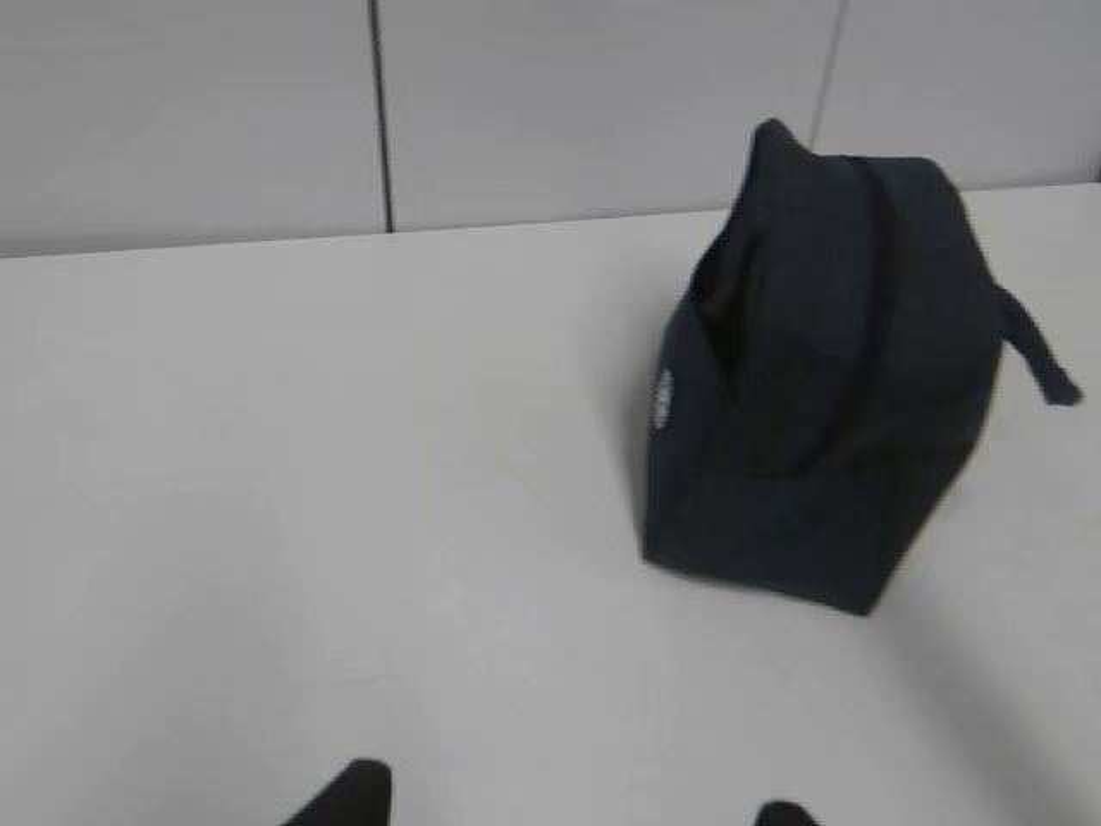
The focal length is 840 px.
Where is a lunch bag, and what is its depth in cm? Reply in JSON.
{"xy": [826, 381], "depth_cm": 36.3}
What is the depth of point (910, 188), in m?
0.396
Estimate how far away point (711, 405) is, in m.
0.388
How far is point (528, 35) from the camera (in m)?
0.635
